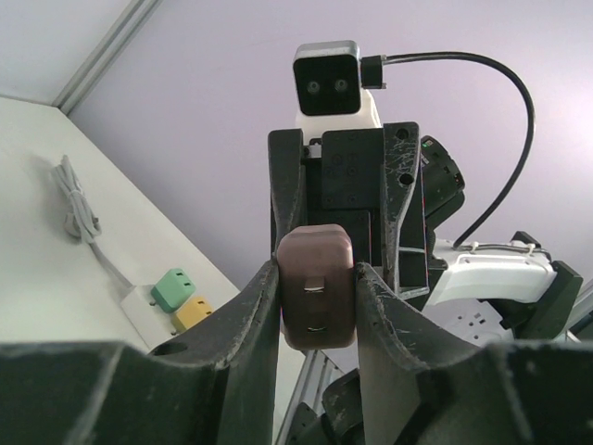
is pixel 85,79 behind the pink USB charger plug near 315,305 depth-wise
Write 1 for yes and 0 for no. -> 1
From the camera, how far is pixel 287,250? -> 0.137 m
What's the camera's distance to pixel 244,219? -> 0.843 m
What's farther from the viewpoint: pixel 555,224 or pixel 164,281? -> pixel 555,224
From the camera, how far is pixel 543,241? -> 0.741 m
